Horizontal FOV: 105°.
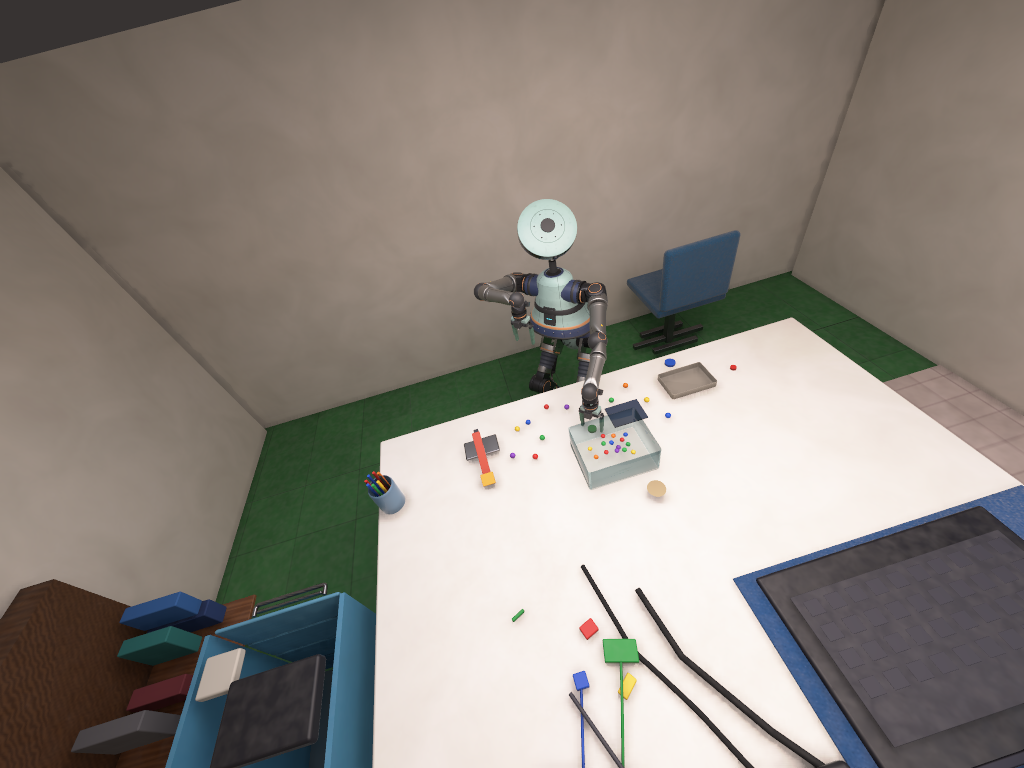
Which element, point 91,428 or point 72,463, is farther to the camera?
point 91,428

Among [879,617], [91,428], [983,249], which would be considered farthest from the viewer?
[983,249]

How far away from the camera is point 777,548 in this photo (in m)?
1.309

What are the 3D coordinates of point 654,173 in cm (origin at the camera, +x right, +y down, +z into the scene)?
(96.7, -142.8, 266.4)

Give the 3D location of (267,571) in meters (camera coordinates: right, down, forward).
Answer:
(-1.503, 1.153, 2.414)

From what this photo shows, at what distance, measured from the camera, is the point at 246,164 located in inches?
84.04

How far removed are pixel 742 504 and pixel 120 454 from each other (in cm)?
294.4

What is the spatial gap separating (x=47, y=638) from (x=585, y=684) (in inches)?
76.74

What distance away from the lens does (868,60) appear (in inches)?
95.38

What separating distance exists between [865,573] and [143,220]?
3.608 m

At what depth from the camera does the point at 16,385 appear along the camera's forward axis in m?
1.693

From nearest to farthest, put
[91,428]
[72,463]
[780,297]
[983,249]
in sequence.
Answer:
[72,463]
[91,428]
[983,249]
[780,297]

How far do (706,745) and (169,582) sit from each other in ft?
8.454

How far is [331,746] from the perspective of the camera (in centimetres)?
113.1

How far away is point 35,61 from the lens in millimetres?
1728

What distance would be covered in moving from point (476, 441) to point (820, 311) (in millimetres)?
3034

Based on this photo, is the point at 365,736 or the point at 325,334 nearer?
the point at 365,736

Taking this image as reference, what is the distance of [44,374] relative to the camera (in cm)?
181.0

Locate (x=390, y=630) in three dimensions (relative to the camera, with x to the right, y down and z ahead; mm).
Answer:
(-419, 851, 1356)

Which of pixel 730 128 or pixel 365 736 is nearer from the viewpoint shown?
pixel 365 736

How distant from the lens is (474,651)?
1265 millimetres

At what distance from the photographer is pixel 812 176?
115.95 inches

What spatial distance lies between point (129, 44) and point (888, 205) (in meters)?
4.249
